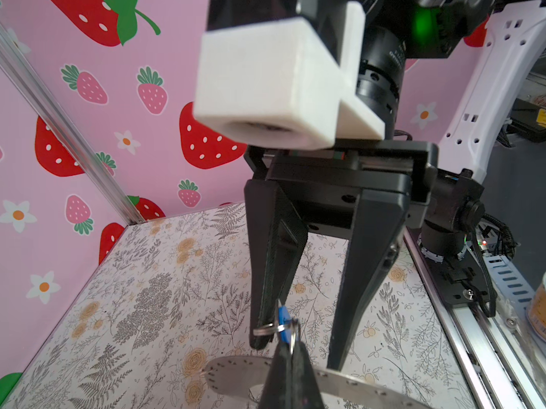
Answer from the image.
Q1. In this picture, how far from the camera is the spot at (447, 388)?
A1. about 0.284 m

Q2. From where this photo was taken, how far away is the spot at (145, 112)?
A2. about 0.642 m

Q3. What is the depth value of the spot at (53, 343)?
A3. about 0.528 m

